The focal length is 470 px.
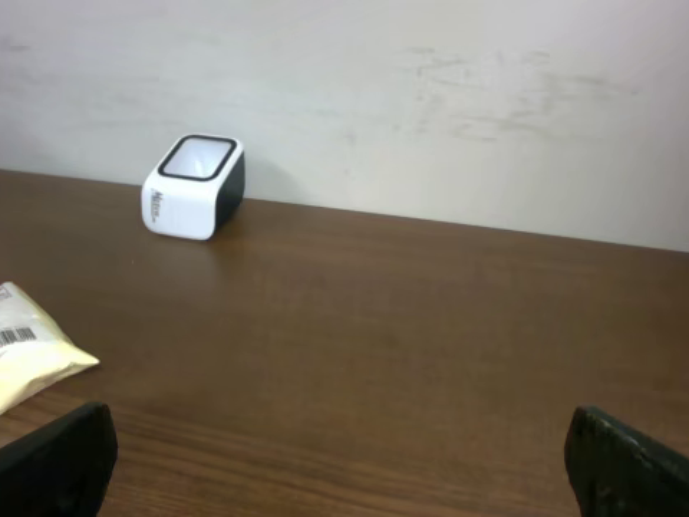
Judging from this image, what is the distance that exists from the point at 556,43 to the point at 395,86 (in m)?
0.18

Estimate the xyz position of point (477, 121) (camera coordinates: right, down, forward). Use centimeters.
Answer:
(15.9, -16.4, 55.8)

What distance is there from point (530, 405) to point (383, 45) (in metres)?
0.41

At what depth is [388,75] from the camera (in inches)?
21.65

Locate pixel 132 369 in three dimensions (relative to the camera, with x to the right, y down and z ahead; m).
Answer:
(-0.159, 0.084, 0.347)

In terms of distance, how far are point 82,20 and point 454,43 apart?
18.09 inches

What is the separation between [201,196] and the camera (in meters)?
0.51

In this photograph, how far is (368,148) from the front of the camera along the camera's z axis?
59.5 cm

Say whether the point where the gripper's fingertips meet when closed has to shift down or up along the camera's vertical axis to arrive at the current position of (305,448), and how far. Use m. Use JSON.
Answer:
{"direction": "down", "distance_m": 0.087}

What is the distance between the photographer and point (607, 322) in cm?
44.7

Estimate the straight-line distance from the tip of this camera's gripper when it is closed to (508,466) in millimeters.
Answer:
248

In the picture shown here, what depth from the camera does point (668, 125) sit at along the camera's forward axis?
52.6 centimetres

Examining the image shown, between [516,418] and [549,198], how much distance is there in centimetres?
34.6

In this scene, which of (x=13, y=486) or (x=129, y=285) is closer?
(x=13, y=486)

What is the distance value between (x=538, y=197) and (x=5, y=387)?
22.59 inches

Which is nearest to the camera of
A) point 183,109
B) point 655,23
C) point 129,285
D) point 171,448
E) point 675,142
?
point 171,448

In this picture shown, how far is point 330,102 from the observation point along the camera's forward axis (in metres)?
0.57

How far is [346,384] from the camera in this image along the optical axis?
0.35 meters

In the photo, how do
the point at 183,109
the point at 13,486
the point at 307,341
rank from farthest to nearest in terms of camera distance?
the point at 183,109
the point at 307,341
the point at 13,486

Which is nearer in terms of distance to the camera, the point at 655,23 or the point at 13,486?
the point at 13,486

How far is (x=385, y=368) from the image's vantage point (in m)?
0.37

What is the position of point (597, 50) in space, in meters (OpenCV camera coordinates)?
(0.274, -0.225, 0.503)

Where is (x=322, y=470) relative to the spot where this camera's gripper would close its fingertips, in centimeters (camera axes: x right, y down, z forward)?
(-1.2, 9.5, 19.0)

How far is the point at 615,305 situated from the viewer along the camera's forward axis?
1.555ft

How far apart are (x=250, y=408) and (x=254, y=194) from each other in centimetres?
38.4

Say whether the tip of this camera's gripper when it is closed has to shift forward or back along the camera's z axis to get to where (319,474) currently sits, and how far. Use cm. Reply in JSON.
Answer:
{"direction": "forward", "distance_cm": 18.7}

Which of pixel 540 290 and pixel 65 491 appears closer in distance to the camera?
pixel 65 491
